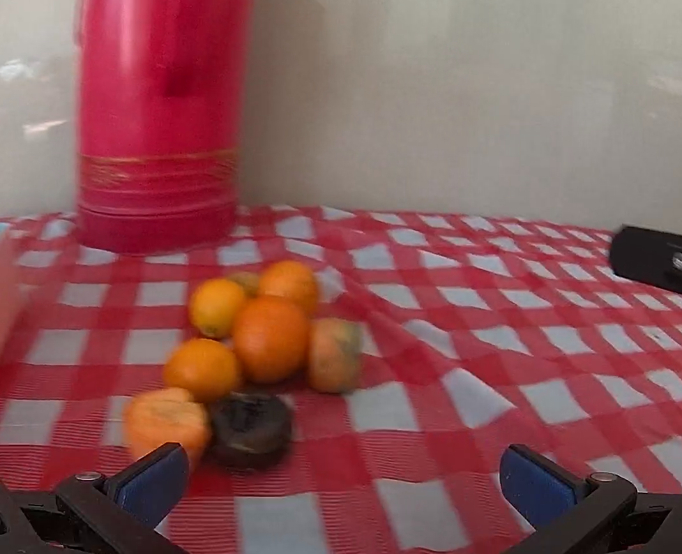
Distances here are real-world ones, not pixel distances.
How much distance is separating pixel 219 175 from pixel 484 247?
0.851 feet

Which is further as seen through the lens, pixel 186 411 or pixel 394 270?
pixel 394 270

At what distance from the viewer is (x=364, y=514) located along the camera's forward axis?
16.1 centimetres

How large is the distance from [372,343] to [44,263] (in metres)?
0.260

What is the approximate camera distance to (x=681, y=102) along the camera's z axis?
612 millimetres

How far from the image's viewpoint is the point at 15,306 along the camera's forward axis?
247 mm

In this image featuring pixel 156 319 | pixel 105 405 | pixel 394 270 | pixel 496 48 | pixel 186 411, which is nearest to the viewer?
pixel 186 411

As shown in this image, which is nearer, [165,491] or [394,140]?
[165,491]

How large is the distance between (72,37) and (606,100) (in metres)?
0.683

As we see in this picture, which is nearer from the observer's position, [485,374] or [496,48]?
[485,374]

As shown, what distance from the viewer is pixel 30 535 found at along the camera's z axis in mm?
59

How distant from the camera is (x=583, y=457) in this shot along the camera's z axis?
0.200 meters

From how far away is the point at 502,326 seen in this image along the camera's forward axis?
31.5 cm

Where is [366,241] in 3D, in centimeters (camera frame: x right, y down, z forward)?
(2.3, -3.1, 42.3)

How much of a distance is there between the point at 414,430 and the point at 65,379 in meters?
0.175

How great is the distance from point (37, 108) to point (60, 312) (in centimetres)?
29.8

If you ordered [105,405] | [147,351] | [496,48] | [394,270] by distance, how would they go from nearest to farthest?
[105,405] → [147,351] → [394,270] → [496,48]

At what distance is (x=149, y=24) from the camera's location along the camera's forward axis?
0.289 m

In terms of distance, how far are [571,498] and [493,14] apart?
0.573 metres

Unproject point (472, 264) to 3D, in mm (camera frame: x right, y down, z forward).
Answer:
(117, -12, 415)

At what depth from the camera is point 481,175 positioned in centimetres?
58.5

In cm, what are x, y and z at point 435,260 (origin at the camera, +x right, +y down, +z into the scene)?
(8.0, -1.4, 39.8)

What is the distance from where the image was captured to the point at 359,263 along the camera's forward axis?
1.259 feet
